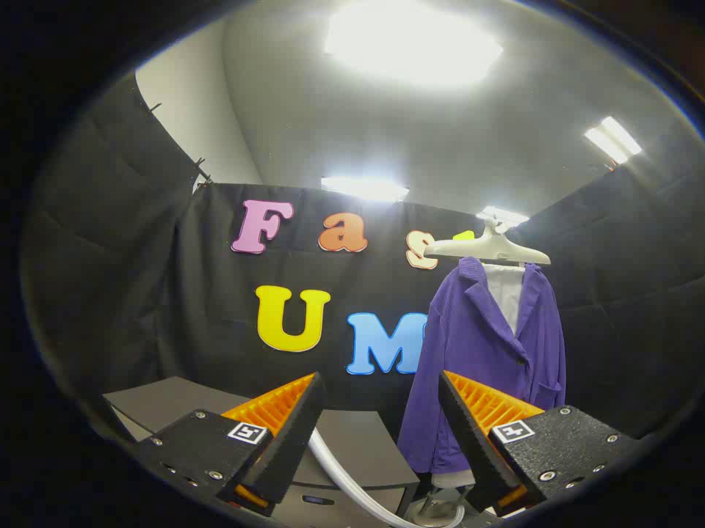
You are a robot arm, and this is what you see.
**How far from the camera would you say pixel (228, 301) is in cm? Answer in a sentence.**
The depth of pixel (228, 301) is 87.8 cm.

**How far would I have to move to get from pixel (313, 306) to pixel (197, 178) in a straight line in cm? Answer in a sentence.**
The estimated distance from pixel (197, 178) to pixel (313, 306) is 109.4 cm.

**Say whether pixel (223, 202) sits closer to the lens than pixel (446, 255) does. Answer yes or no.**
no

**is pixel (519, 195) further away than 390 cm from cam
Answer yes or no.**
no

